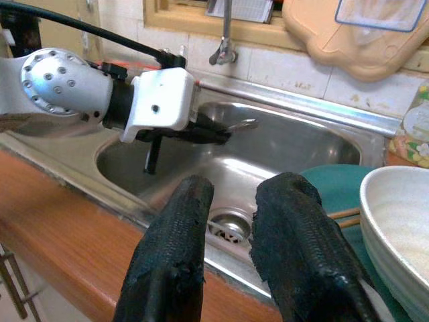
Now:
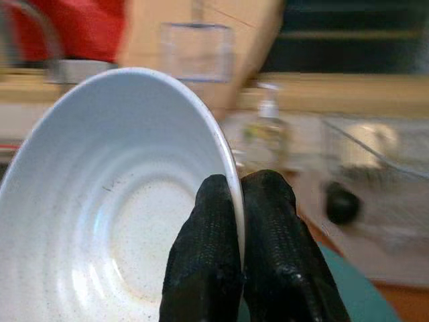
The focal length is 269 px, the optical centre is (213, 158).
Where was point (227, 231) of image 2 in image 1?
on the gripper
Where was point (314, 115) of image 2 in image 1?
out of view
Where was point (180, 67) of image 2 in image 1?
[358, 9]
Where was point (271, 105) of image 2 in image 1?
out of view
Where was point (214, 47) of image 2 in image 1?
out of view
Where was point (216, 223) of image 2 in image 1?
on the gripper
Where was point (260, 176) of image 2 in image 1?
on the gripper
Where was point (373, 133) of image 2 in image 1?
out of view
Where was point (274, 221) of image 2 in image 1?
on the gripper
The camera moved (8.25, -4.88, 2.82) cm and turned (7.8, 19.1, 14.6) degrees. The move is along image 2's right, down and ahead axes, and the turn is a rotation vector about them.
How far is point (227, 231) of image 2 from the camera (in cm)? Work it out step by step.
Same point in image 1: it moves with the camera, so can't triangulate
Estimated depth ≈ 6.3 cm
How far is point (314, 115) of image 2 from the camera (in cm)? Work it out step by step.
Same point in image 1: out of view, so can't triangulate
Estimated depth ≈ 55.9 cm
